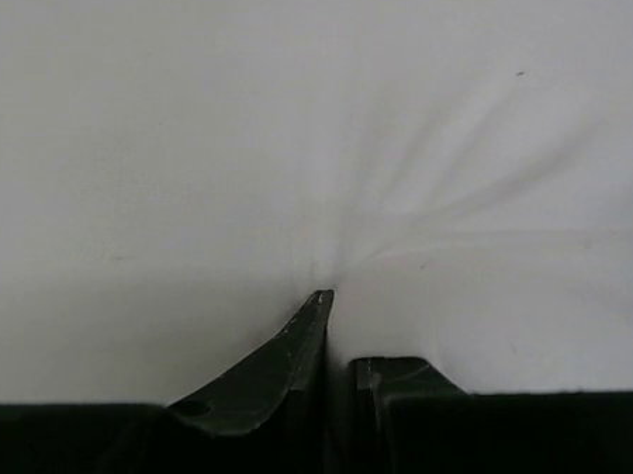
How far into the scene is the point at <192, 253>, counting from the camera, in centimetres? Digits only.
14.9
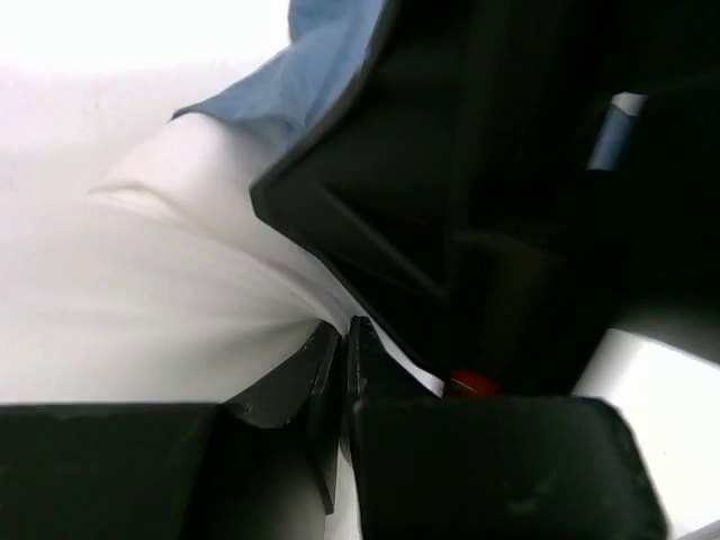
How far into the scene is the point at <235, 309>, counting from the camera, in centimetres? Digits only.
24.2
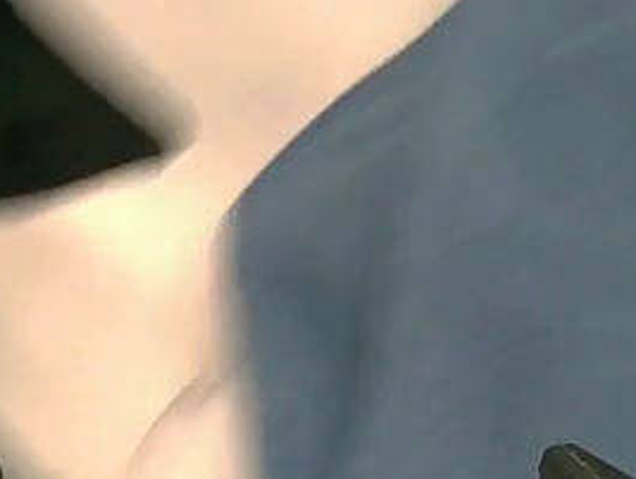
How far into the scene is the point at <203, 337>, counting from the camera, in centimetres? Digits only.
44.1
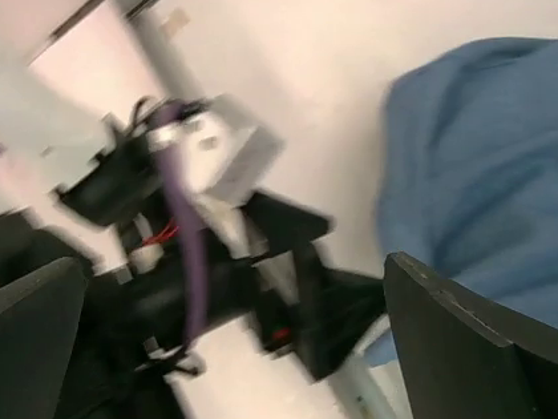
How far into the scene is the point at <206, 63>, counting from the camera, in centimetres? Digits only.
58.6
